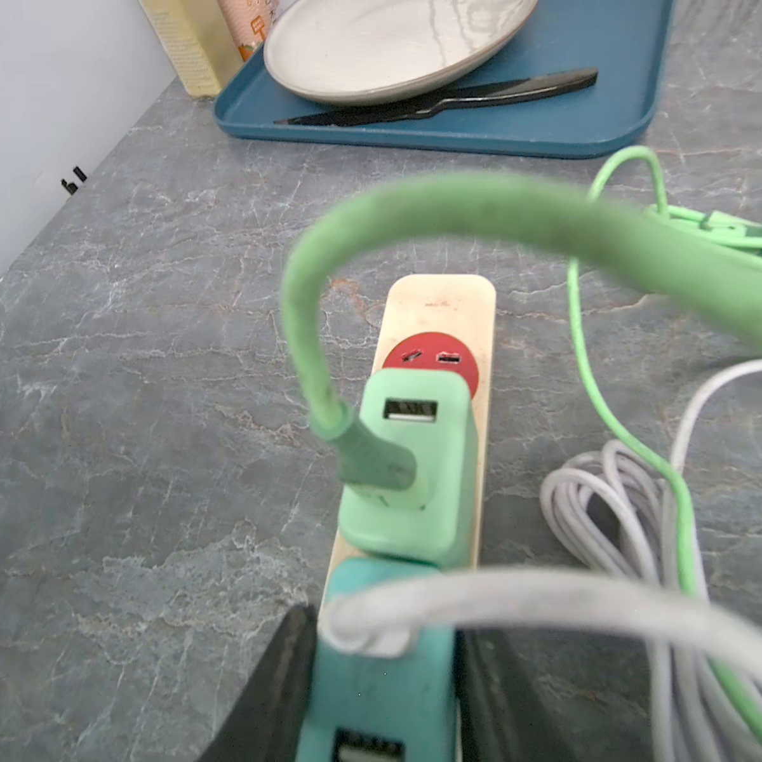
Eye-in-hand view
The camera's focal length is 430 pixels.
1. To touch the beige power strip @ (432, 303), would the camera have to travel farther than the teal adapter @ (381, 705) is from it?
Yes.
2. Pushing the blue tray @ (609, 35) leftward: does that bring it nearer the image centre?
Yes.
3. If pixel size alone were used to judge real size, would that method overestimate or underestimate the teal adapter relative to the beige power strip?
Overestimate.
